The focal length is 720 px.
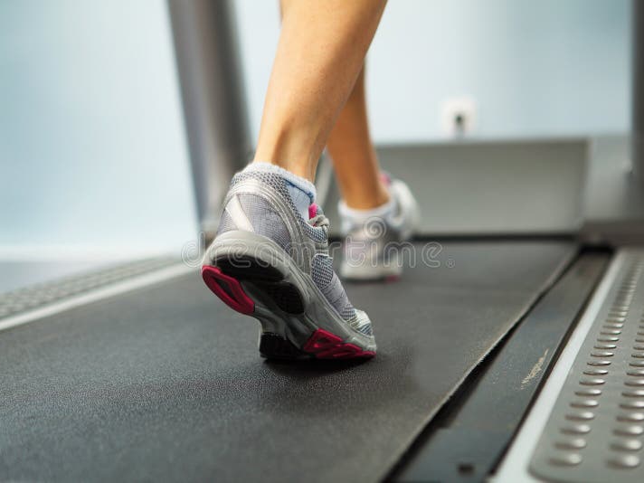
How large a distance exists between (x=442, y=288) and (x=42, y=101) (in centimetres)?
228

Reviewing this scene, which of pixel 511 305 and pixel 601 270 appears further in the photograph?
pixel 601 270

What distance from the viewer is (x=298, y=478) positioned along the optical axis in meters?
0.63

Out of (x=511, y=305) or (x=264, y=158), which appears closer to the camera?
(x=264, y=158)

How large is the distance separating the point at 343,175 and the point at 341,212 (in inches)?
4.2

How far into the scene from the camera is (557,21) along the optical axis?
7.52ft

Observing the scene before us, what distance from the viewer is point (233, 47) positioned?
7.56 feet

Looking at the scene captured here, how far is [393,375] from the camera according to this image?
2.94 feet

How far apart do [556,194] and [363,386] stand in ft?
4.44

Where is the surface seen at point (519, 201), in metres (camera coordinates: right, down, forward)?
(0.56, -0.11, 2.05)

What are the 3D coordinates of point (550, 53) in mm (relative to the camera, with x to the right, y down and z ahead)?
(740, -608, 2320)

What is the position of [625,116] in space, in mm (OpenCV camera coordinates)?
(970, -400, 2290)

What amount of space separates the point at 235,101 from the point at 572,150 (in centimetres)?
106

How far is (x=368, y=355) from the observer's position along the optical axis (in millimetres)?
967

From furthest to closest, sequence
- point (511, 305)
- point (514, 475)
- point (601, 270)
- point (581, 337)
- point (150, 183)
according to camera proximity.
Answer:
point (150, 183) → point (601, 270) → point (511, 305) → point (581, 337) → point (514, 475)

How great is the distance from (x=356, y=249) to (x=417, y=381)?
2.44 ft

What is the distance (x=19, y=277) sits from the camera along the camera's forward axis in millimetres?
3019

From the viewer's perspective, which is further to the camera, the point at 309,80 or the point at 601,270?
the point at 601,270

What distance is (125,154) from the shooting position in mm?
2984

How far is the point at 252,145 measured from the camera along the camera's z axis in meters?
2.39

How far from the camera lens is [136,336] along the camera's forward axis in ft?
3.94

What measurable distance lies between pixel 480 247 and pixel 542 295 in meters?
0.59

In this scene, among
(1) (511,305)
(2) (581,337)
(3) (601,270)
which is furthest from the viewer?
(3) (601,270)
